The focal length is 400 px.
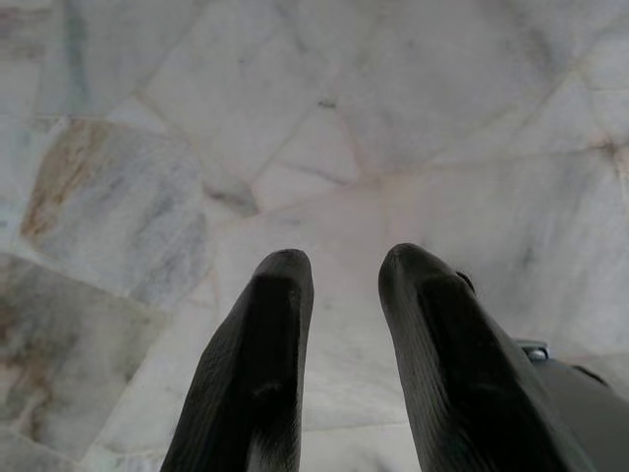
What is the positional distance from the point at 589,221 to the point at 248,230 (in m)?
0.578

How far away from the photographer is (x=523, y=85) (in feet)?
2.231

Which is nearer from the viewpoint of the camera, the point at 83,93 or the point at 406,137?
the point at 406,137

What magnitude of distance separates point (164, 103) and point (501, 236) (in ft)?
2.326

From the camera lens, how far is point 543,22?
2.258 ft

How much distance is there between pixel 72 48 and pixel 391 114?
2.418ft

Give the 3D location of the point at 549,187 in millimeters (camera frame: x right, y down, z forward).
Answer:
(380, -80, 653)

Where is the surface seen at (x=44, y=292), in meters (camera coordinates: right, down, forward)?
(-0.597, 0.124, 0.862)

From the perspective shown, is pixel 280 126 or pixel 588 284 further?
pixel 280 126

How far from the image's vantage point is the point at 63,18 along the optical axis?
0.902 metres

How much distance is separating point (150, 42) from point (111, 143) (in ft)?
0.772

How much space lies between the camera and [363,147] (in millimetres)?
721

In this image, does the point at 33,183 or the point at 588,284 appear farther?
the point at 33,183

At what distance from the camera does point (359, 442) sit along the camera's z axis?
0.680 meters

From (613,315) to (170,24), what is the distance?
1005 millimetres

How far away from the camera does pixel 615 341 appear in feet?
2.022

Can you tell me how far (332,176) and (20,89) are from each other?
0.762 metres

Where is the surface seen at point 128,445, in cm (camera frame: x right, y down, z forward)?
(-38.2, 42.1, 79.3)

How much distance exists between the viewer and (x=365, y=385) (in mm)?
684

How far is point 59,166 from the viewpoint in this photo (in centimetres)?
86.8

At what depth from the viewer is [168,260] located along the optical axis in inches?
30.78
